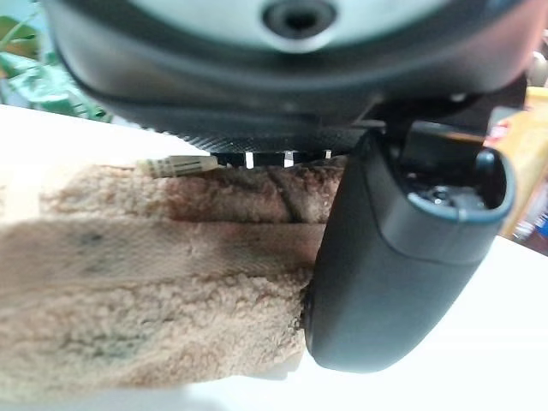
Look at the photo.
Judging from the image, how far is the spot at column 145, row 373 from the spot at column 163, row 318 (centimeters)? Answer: about 3.0 centimeters
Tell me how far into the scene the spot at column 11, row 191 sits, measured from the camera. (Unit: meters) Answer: about 0.071 meters
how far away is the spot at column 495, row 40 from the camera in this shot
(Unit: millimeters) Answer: about 44 millimeters
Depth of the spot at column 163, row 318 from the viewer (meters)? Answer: about 0.078 meters
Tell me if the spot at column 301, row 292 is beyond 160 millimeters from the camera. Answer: no
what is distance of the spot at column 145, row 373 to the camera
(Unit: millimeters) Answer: about 90 millimeters
